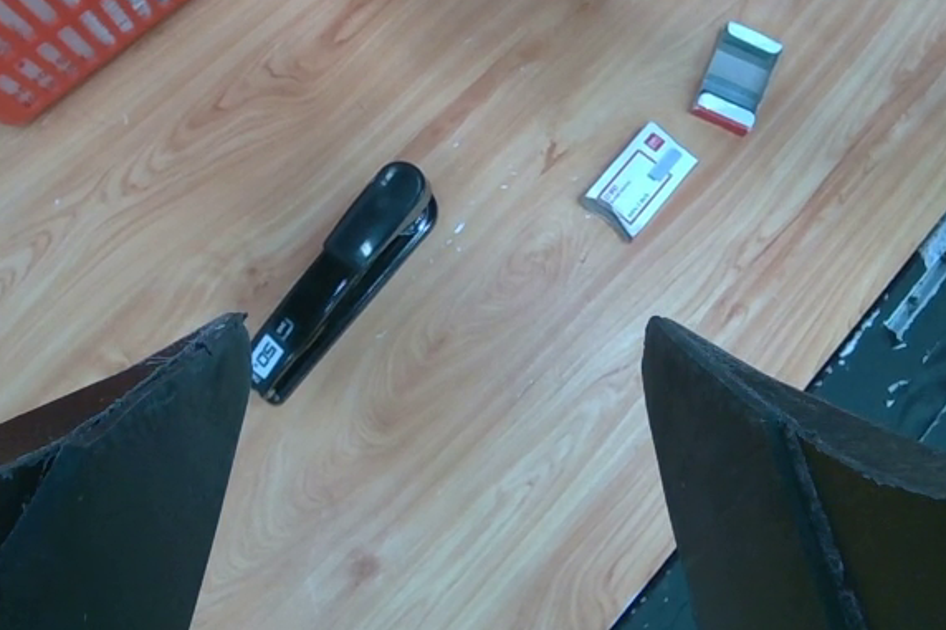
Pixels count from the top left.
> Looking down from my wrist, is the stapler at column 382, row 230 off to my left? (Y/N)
Y
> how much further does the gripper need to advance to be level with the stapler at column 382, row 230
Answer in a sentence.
To be level with the stapler at column 382, row 230, the gripper must still advance 160 mm.
